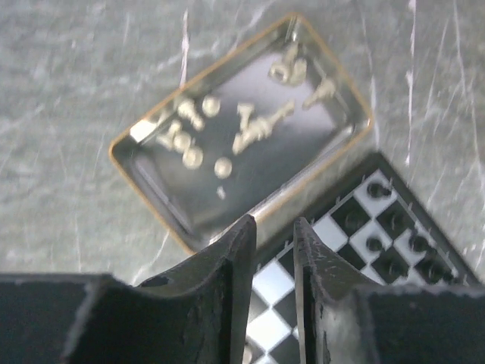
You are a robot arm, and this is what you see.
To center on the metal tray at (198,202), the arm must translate left.
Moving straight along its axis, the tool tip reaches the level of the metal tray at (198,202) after 0.10 m.
